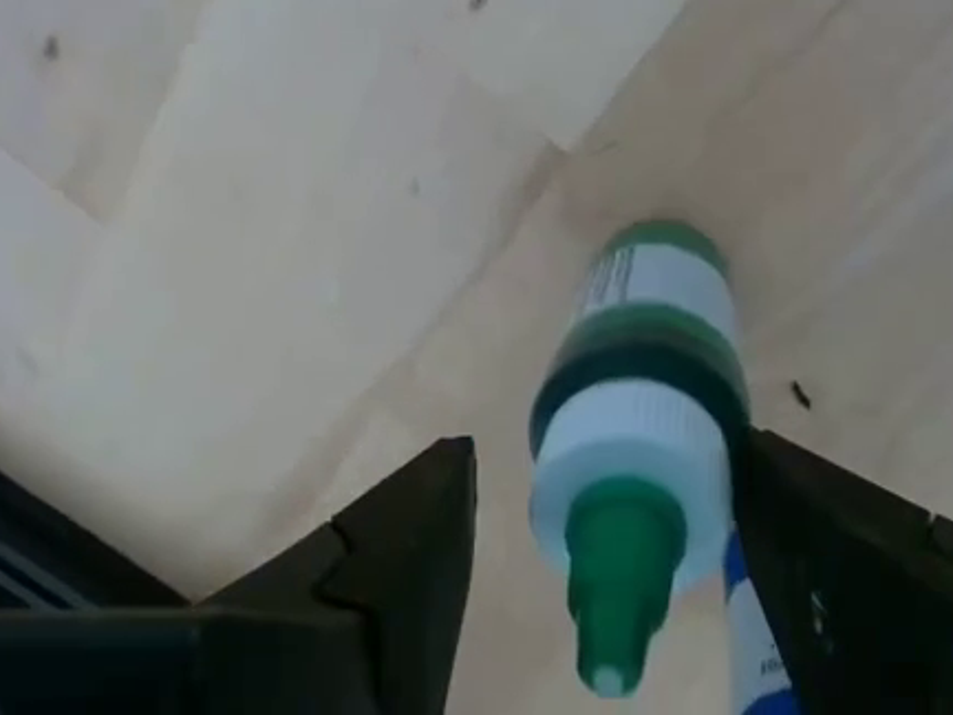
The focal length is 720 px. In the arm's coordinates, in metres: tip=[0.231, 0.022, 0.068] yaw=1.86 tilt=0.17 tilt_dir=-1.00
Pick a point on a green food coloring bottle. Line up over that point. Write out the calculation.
Green food coloring bottle: at (634, 433)
Where the gripper would land: (599, 449)
Offset right in the image ≈ 0.005 m
Offset up in the image ≈ 0.011 m
Image right, in the arm's axes = (cos(yaw), sin(yaw)) = (cos(1.86), sin(1.86)) = (-0.285, 0.958)
Image up, in the arm's axes = (-sin(yaw), cos(yaw)) = (-0.958, -0.285)
Move = offset right · image right + offset up · image up = 0.005 · (-0.285, 0.958) + 0.011 · (-0.958, -0.285) = (-0.012, 0.002) m
Target = tip + move = (0.231, 0.022) + (-0.012, 0.002) = (0.219, 0.024) m
Length of the move = √((-0.012)² + 0.002²) = 0.012 m
Lined up to begin with (within 0.02 m)? 0.012 < 0.02, so yes
